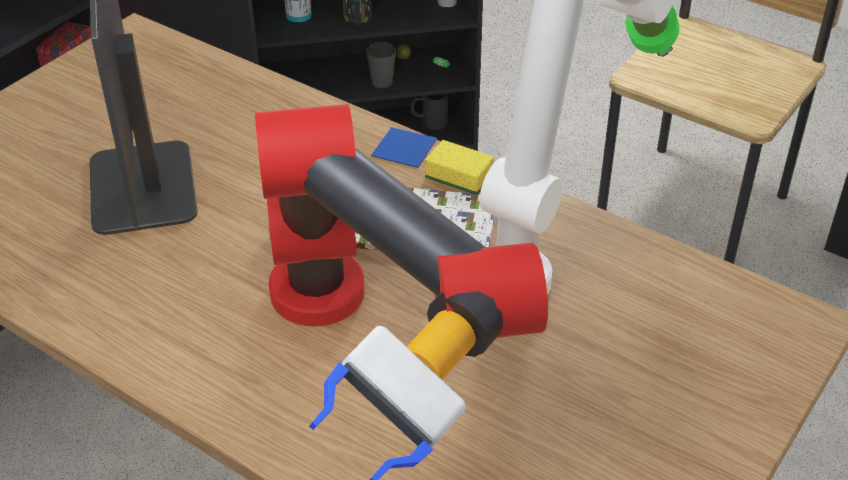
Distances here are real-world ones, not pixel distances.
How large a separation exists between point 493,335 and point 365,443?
0.311 m

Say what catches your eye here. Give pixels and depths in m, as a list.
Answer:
- sponge [458,166]: 1.923 m

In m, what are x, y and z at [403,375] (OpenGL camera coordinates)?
(-0.022, -0.147, -1.258)

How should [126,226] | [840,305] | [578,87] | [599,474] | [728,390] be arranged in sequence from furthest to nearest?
1. [578,87]
2. [840,305]
3. [126,226]
4. [728,390]
5. [599,474]

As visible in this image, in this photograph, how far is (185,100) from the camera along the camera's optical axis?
2136 millimetres

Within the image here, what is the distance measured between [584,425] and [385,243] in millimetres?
400

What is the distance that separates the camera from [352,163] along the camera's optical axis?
1.410 m

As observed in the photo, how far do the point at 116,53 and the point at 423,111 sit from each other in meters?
1.596

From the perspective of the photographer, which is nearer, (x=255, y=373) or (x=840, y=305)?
(x=255, y=373)

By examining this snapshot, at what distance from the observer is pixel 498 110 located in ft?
11.921

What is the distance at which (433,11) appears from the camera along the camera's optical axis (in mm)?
2956

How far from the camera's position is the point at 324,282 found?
1.686m

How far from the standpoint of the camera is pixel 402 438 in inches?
60.96

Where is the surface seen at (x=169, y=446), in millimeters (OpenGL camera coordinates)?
(-583, -473, -2652)

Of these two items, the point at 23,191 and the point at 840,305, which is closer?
the point at 23,191

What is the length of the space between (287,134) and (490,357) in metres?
0.466

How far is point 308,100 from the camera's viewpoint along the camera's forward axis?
2135mm

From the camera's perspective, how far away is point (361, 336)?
5.540ft
